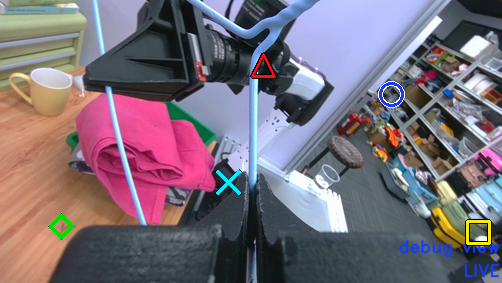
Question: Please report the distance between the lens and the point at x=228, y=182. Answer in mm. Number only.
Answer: 669

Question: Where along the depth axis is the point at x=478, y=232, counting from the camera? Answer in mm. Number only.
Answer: 3039

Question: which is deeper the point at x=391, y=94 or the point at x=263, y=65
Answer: point at x=391, y=94

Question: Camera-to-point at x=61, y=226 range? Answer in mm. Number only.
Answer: 507

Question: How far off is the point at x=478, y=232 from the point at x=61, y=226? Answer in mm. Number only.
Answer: 4094

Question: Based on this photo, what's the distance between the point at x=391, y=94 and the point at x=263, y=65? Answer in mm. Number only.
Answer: 6589

